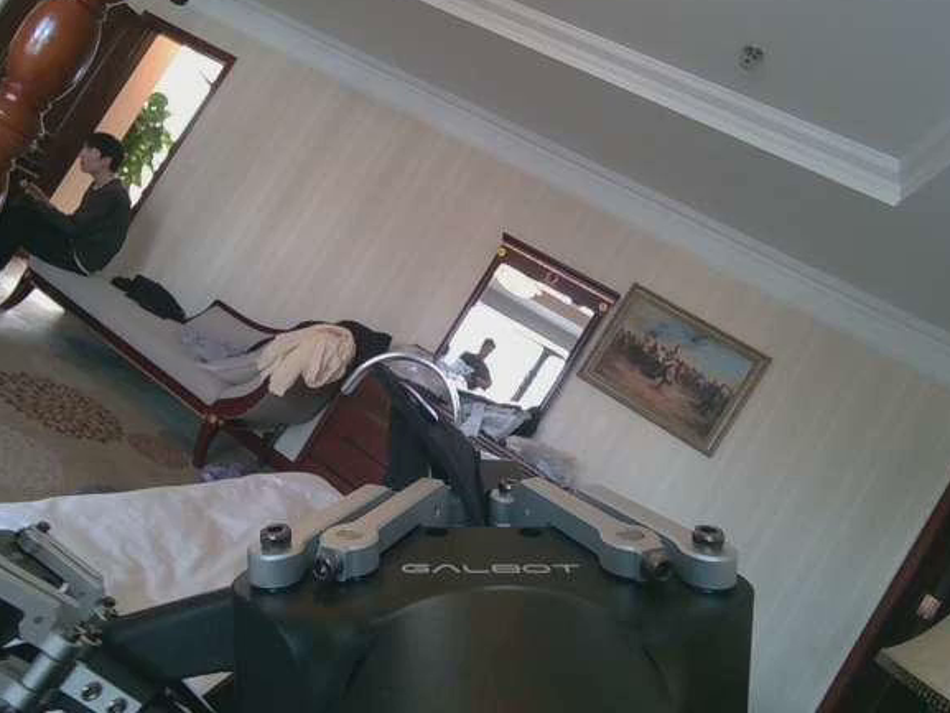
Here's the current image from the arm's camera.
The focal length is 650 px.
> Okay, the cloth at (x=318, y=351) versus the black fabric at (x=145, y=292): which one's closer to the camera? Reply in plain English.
Comparing the cloth at (x=318, y=351) with the black fabric at (x=145, y=292), the nearer to the camera is the cloth.
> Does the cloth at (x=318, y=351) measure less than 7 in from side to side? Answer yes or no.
no
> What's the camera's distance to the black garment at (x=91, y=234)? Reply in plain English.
Seen from the camera, the black garment at (x=91, y=234) lies at a depth of 365.1 cm.
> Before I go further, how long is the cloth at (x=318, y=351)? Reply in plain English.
In the real world, the longest dimension of the cloth at (x=318, y=351) is about 47.4 cm.
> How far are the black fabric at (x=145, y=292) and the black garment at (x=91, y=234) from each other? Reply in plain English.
The distance separating the black fabric at (x=145, y=292) and the black garment at (x=91, y=234) is roughly 55.7 cm.
